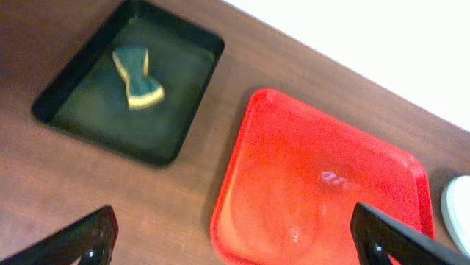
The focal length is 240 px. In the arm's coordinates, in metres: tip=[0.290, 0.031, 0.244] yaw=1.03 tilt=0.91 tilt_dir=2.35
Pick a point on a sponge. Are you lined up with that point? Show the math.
Sponge: at (144, 89)
Where the gripper would land if lowered vertically: (175, 230)
Offset right in the picture ≈ -0.069 m
Offset up in the picture ≈ 0.194 m
Picture right, in the arm's axes = (cos(yaw), sin(yaw)) = (cos(1.03), sin(1.03)) = (0.515, 0.857)
Picture up, in the arm's axes = (-sin(yaw), cos(yaw)) = (-0.857, 0.515)
Move = offset right · picture right + offset up · picture up = -0.069 · (0.515, 0.857) + 0.194 · (-0.857, 0.515) = (-0.202, 0.041) m
Goal = tip + move = (0.290, 0.031) + (-0.202, 0.041) = (0.088, 0.072) m
Length of the move = √((-0.202)² + 0.041²) = 0.206 m
Lined up (within 0.02 m)? 0.206 ≥ 0.02, so no
